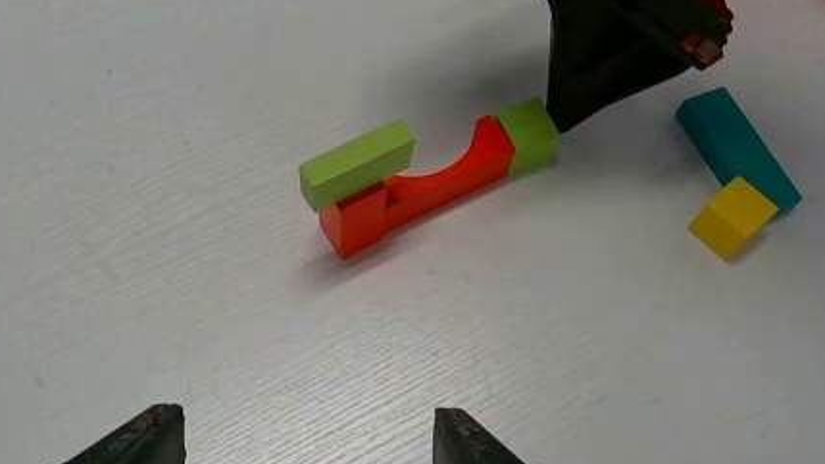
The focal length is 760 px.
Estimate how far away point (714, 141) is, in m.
0.389
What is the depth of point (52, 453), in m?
0.353
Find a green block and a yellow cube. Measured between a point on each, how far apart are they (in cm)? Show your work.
Green block: at (349, 168), depth ≈ 32.0 cm
Yellow cube: at (737, 214), depth ≈ 36.3 cm
Difference across the image ≈ 18.9 cm
Depth difference = 36.3 - 32.0 = 4.3 cm
Distance = sqrt(difference across the image^2 + depth difference^2) = sqrt(18.9^2 + 4.3^2) = 19.4 cm
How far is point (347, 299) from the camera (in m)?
0.377
